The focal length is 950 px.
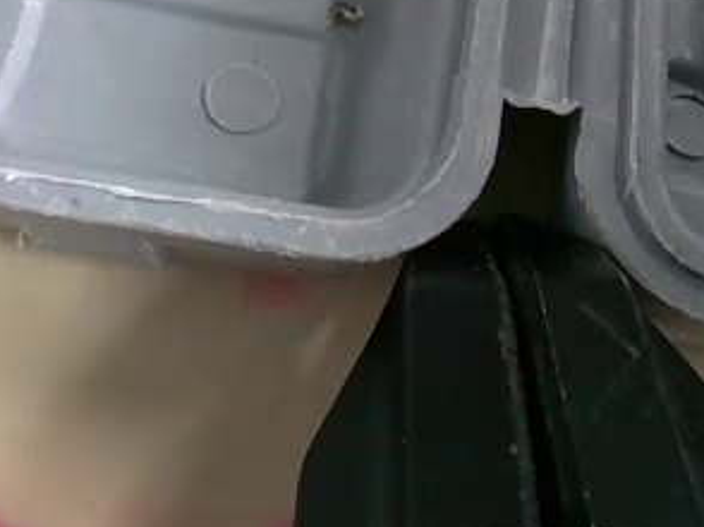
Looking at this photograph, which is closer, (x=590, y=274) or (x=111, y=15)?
(x=590, y=274)

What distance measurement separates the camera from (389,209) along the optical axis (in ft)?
0.26

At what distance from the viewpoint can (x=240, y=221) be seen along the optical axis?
7.7cm

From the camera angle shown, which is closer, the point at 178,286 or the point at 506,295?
the point at 506,295

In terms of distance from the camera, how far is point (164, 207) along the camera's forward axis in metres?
0.08

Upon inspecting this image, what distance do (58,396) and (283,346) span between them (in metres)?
0.02

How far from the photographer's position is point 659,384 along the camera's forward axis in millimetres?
68

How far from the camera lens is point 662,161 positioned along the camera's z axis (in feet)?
0.27

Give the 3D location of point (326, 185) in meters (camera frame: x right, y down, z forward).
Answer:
(-0.002, -0.008, 0.099)

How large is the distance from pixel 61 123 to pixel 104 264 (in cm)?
1.5

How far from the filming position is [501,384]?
68 millimetres

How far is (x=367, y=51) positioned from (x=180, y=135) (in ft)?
0.07

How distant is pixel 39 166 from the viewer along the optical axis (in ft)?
0.26

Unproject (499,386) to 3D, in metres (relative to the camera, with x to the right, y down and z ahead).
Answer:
(0.010, 0.009, 0.068)

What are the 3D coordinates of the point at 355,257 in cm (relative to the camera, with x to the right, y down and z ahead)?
(0.0, -0.1, 7.7)

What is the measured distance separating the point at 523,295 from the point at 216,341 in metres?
0.04

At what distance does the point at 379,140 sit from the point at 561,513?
0.04 metres

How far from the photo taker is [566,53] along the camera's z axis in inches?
3.41

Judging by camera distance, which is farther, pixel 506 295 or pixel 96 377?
pixel 96 377

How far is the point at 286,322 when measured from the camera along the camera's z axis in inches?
4.02
